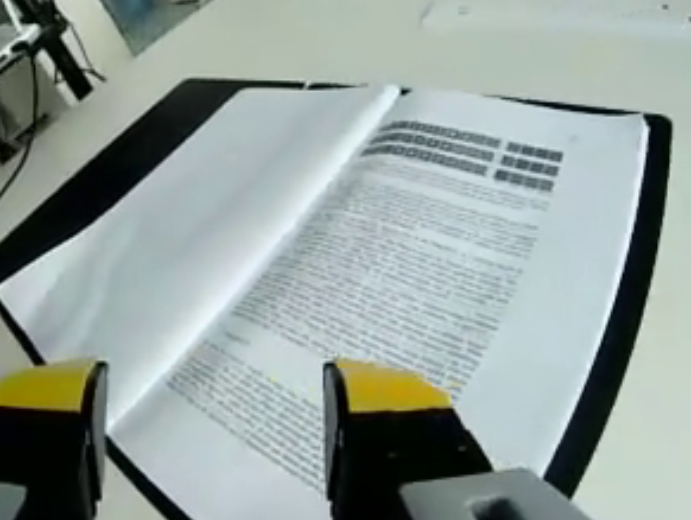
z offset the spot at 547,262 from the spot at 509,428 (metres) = 0.05
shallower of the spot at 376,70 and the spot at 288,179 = spot at 288,179
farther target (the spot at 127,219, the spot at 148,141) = spot at 148,141
